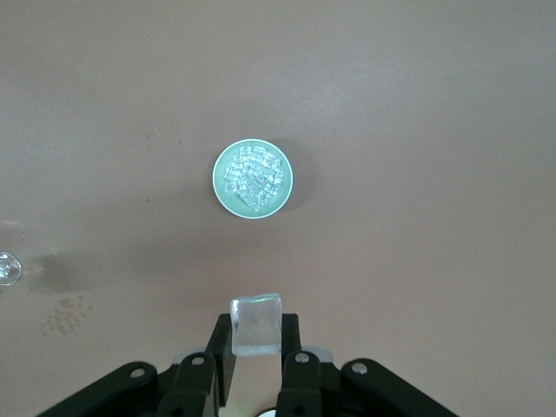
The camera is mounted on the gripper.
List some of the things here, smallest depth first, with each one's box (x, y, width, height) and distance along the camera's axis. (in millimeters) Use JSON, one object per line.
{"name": "clear glass", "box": [230, 294, 51, 62], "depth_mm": 159}
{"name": "clear ice cube", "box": [237, 146, 15, 16], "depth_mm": 573}
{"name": "clear ice cube", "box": [251, 146, 16, 16], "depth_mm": 574}
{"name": "clear ice cube", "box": [261, 152, 20, 17], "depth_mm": 576}
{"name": "clear ice cube", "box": [274, 170, 11, 15], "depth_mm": 578}
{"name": "clear ice cube", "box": [248, 166, 13, 13], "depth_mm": 580}
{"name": "clear ice cube", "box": [224, 168, 18, 14], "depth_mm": 580}
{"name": "clear ice cube", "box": [239, 175, 14, 15], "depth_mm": 582}
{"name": "clear ice cube", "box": [224, 181, 17, 13], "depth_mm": 583}
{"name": "light green bowl", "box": [213, 139, 80, 80], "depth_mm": 583}
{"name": "clear ice cube", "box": [249, 181, 14, 14], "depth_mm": 584}
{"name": "clear ice cube", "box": [264, 182, 17, 15], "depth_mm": 585}
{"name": "clear ice cube", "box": [240, 188, 15, 18], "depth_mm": 585}
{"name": "clear ice cube", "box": [248, 200, 16, 12], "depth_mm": 587}
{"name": "clear glass", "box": [0, 252, 22, 34], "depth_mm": 649}

